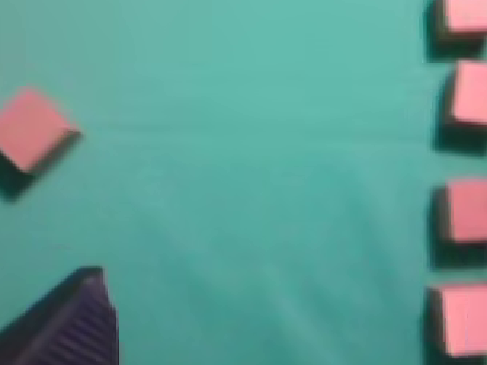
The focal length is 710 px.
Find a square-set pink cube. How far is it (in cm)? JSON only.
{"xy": [468, 307], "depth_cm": 33.4}
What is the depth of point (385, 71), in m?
0.378
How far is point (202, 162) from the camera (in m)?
0.364
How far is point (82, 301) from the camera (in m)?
0.103
